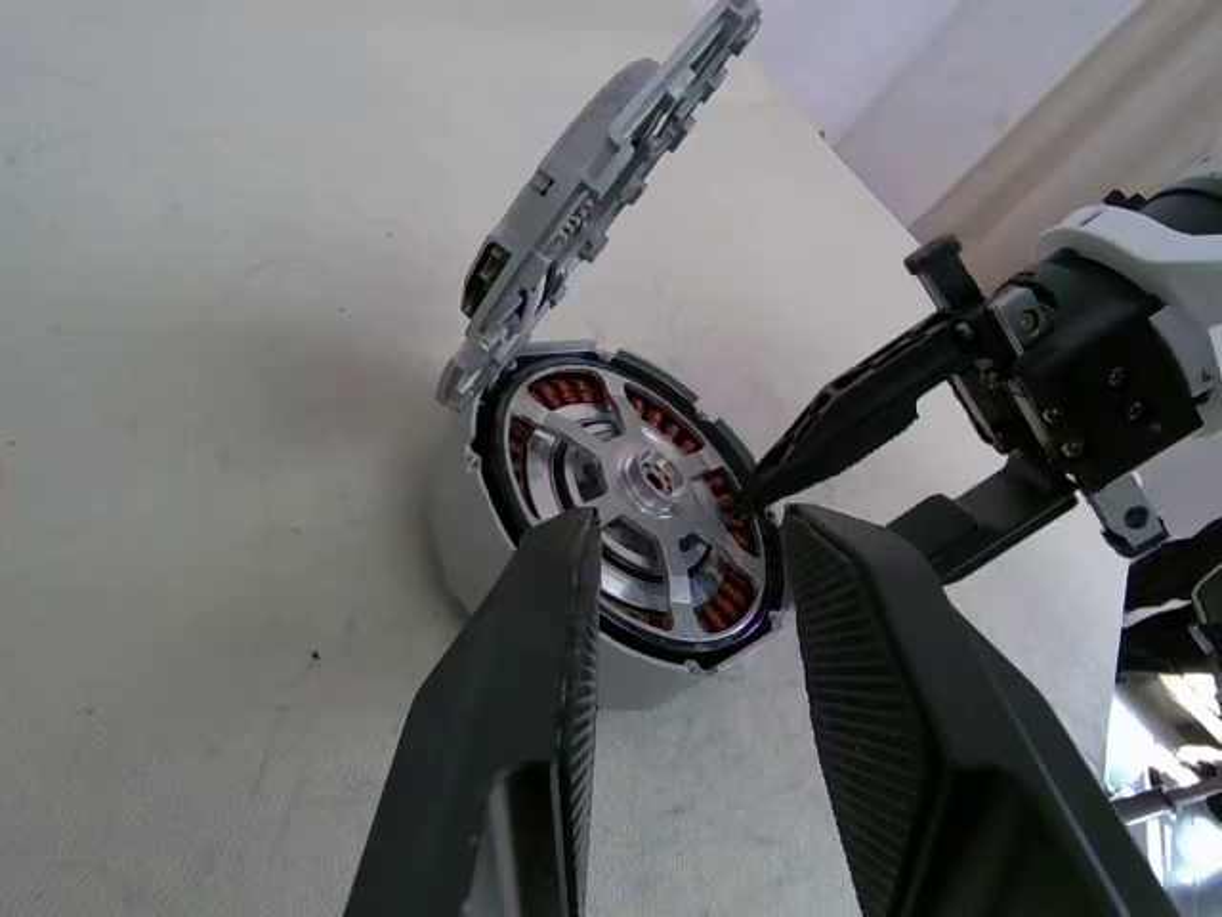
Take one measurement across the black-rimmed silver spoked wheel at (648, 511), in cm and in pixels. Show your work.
Physical span ≈ 8.1 cm
Edge pixels: (534, 372), (747, 630)
Apparent span = √((747 - 534)² + (630 - 372)²) = 335 px
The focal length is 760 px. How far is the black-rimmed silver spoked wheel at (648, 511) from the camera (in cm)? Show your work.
Depth = focal length · physical span / apparent span = 760 · 8.1 / 335 = 18.4 cm
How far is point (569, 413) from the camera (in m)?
0.19
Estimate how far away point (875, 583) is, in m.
0.07
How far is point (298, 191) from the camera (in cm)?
21.7
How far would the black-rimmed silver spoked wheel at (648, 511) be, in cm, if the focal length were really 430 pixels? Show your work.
Depth = focal length · physical span / apparent span = 430 · 8.1 / 335 = 10.4 cm
